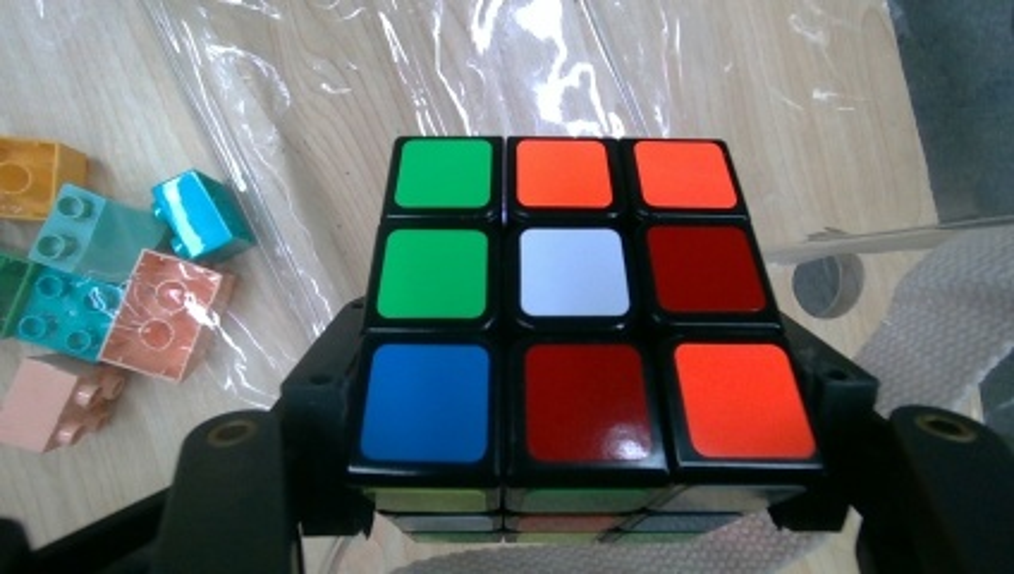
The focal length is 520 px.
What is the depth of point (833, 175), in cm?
29.8
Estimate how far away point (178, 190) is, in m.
0.201
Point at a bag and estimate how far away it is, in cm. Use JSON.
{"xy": [503, 72], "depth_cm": 25.7}
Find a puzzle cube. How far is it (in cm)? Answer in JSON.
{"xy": [575, 307], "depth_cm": 7.3}
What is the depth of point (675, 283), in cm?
7.5
